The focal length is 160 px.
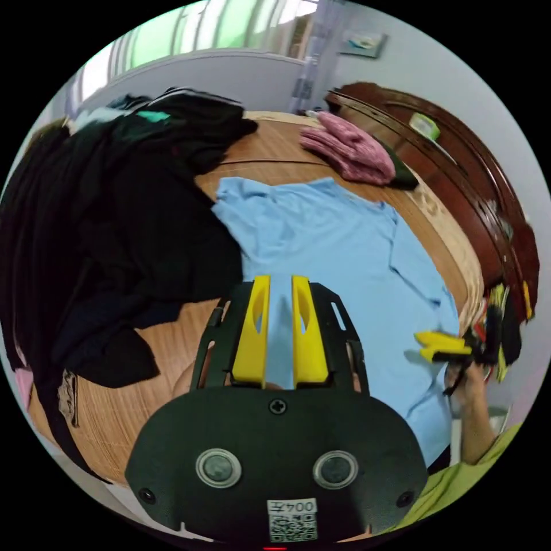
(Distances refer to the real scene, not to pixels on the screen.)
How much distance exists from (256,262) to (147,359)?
232mm

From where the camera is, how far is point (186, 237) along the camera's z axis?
247mm

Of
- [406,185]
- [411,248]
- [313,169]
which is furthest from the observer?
[406,185]

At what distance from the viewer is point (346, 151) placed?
41.0 centimetres

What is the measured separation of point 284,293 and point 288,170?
41.0 centimetres

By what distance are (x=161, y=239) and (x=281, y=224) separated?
21.6 centimetres

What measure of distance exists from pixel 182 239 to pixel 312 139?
0.625 metres

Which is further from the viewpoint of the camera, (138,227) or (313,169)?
(313,169)

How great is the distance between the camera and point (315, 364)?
6.6cm

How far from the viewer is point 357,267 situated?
12.92 inches

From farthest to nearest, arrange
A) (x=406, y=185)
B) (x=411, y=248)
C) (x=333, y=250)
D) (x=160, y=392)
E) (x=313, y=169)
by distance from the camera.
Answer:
(x=406, y=185), (x=313, y=169), (x=411, y=248), (x=333, y=250), (x=160, y=392)

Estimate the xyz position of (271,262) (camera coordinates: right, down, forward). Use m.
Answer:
(-0.010, -0.032, 0.274)

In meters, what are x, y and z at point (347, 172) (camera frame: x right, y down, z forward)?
(0.246, -0.383, 0.464)

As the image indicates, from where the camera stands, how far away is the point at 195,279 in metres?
0.245

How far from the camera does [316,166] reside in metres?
0.491

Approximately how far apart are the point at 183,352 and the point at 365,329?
0.312m

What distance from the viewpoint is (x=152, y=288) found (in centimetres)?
19.5

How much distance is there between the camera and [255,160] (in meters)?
0.433

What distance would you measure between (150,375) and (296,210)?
423 mm

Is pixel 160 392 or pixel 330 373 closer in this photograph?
pixel 330 373

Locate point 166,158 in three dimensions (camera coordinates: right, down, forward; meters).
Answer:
(-0.186, -0.206, 0.184)

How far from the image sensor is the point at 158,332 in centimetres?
20.7
